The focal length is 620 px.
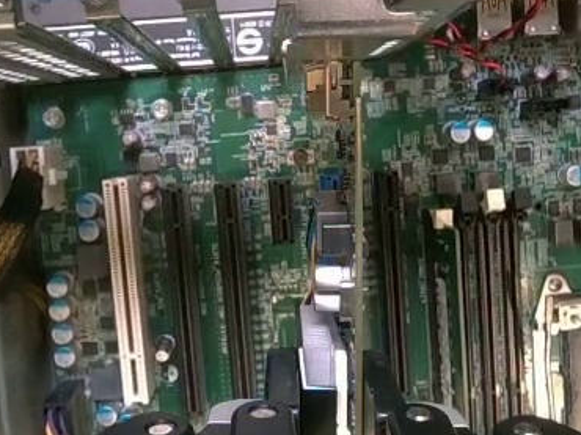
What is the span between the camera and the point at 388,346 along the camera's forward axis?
9.88 inches

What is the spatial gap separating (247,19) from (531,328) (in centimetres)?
17.9

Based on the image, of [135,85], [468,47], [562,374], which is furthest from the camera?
[562,374]

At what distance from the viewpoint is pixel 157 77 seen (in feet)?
0.773

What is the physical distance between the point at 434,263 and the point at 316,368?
125 mm

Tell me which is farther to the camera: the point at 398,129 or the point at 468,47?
the point at 398,129

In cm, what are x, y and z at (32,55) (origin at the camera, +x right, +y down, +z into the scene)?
(-7.2, -4.5, 16.8)

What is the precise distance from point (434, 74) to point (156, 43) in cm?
11.8

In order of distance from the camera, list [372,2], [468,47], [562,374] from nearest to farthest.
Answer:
1. [372,2]
2. [468,47]
3. [562,374]

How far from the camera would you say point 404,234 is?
24.7 centimetres

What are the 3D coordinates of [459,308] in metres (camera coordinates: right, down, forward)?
(0.068, 0.036, 0.251)

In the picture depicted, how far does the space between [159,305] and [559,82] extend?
0.181 m

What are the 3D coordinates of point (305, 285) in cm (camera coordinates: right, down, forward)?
(0.6, 2.7, 24.8)

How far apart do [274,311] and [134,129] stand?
0.296 ft

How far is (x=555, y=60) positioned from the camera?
0.241m

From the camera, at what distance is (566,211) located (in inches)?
9.83

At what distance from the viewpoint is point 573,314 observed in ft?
0.820

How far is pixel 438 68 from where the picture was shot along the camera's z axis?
0.787 feet

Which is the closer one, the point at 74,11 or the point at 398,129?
the point at 74,11

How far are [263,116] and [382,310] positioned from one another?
9.0 centimetres

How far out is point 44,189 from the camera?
0.216 m

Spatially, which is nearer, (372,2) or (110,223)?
(372,2)

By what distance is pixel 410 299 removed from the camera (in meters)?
0.251
